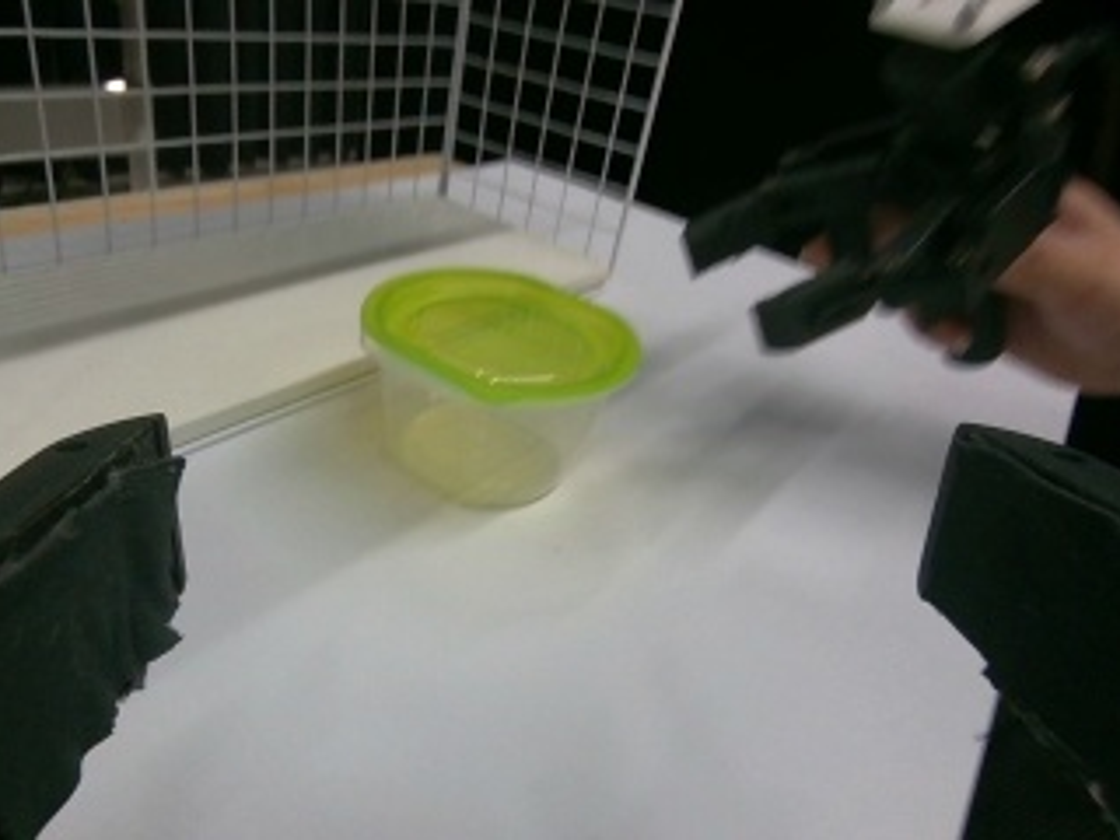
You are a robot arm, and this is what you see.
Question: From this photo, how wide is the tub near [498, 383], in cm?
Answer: roughly 8.8 centimetres

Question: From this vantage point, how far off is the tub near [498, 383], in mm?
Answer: roughly 253 millimetres

